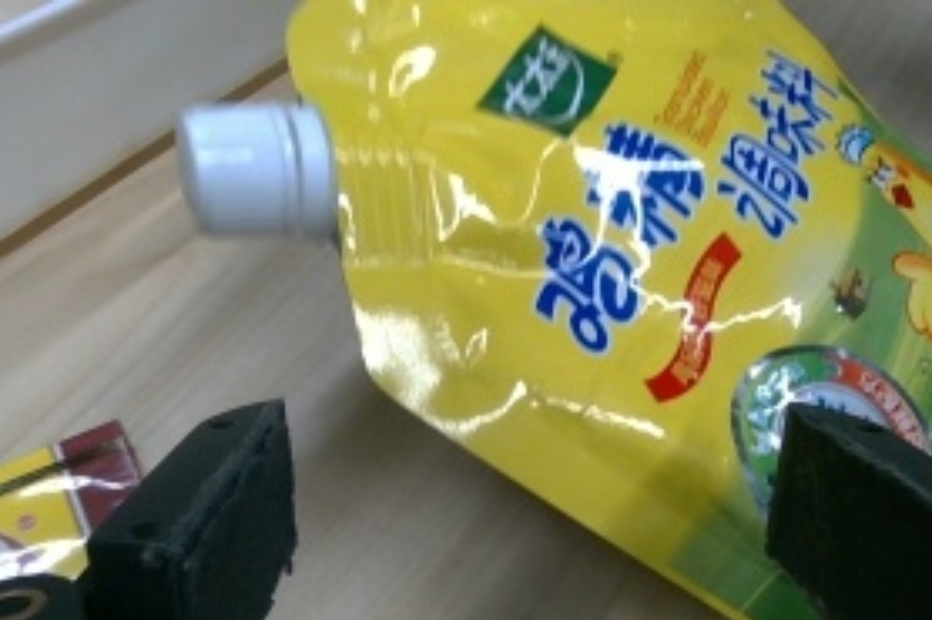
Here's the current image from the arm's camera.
**Question:** To centre the yellow spouted pouch, which direction would be counterproductive to pan, left or right?
**Answer:** left

**Question:** If the yellow spouted pouch and the white cap @ (253, 145) swapped places, on which side of the white cap @ (253, 145) would the yellow spouted pouch then be in the image, left or right?
**Answer:** left

**Question:** Would you need to subtract from the white cap @ (253, 145)'s x-coordinate to reach the centre's x?
**Answer:** no

